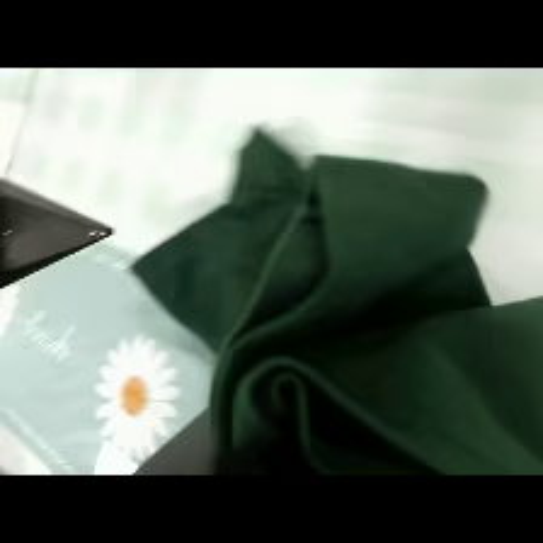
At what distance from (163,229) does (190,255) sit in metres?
0.065

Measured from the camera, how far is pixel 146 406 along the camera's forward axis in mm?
553

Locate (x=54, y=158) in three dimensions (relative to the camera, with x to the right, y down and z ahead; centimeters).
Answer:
(-23.2, -18.3, 71.1)

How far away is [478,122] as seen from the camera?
0.382 meters

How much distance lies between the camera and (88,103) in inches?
26.72

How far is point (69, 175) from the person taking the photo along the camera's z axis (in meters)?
0.687

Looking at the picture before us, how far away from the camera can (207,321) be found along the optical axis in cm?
50.1

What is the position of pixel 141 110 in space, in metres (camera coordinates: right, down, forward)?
(-0.104, -0.211, 0.613)

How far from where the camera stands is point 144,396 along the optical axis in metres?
0.557

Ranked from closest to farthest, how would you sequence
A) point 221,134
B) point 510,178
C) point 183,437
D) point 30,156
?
point 183,437
point 510,178
point 221,134
point 30,156

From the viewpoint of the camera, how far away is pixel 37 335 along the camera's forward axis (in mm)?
691

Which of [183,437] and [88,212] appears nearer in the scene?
[183,437]

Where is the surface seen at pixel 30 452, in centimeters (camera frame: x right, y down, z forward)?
(-24.8, 18.2, 67.1)

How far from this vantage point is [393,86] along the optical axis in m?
0.426

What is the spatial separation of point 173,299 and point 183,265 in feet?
0.112

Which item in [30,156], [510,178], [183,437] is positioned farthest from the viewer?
[30,156]

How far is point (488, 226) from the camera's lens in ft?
1.210

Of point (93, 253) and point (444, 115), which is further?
point (93, 253)

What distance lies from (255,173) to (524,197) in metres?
0.219

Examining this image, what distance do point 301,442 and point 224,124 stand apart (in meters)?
0.436

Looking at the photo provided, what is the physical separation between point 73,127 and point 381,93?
0.412m

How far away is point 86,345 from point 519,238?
0.453m

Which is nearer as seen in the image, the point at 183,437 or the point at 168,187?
the point at 183,437
